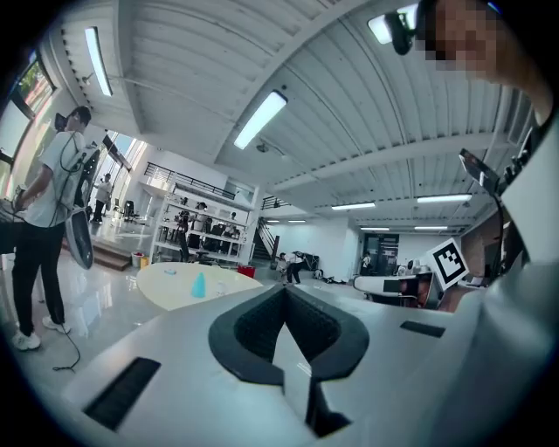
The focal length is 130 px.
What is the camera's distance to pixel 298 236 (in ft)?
20.796

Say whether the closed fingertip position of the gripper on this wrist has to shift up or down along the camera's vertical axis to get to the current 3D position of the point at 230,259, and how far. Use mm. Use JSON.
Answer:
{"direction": "down", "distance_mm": 781}

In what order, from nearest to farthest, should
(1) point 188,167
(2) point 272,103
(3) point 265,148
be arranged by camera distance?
1. (2) point 272,103
2. (3) point 265,148
3. (1) point 188,167

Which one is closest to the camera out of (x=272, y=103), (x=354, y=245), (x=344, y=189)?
(x=272, y=103)

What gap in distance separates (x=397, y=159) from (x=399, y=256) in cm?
544.6

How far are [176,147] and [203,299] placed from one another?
3.377 metres

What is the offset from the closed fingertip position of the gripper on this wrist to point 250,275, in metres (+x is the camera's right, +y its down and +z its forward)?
(-0.708, 1.131, 2.629)

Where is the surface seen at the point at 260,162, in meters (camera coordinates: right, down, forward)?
(-0.503, -1.390, 2.933)

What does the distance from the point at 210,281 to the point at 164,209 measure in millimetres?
2099

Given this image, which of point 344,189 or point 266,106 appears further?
point 344,189

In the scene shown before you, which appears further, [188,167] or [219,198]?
[188,167]

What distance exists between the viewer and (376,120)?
123.2 cm

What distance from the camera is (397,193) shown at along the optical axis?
262.6 cm

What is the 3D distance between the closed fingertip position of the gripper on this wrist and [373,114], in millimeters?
2105

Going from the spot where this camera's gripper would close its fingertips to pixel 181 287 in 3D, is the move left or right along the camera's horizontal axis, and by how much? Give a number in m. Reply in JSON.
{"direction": "left", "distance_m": 0.644}

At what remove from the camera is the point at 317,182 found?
10.759 ft

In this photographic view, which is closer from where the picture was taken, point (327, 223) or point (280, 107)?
point (280, 107)

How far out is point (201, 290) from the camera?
2.113 ft

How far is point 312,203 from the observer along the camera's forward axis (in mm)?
4883

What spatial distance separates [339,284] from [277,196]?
4214 millimetres

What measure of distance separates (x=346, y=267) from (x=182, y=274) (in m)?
5.700

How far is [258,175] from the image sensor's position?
11.621ft

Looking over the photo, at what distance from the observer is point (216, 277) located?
3.468 feet

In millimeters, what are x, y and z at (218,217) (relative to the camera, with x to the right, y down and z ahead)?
(-1335, -82, 2626)

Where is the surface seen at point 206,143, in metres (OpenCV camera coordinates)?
(-1.626, -1.687, 2.373)

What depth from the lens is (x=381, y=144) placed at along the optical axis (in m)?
1.580

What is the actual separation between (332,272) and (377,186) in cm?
381.7
